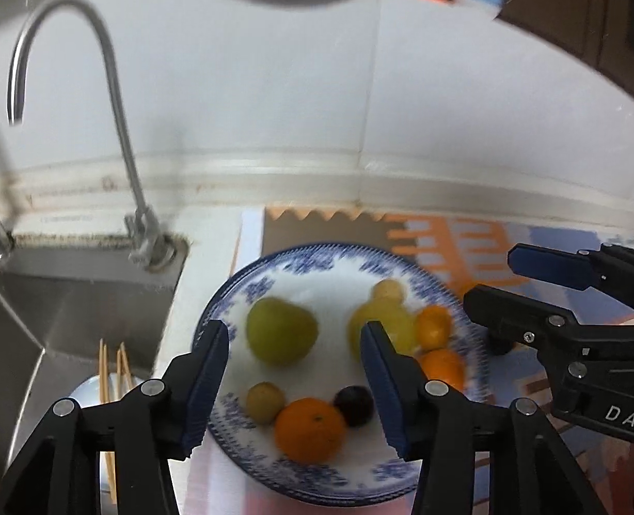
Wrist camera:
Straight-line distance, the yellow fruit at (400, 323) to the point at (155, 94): 12 inches.
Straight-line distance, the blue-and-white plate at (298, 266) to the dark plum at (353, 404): 5 inches.
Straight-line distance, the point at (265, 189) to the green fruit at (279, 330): 8 inches.
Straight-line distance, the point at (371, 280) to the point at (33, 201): 18 inches.
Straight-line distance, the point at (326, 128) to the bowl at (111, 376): 16 inches.
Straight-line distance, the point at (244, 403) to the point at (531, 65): 18 inches.
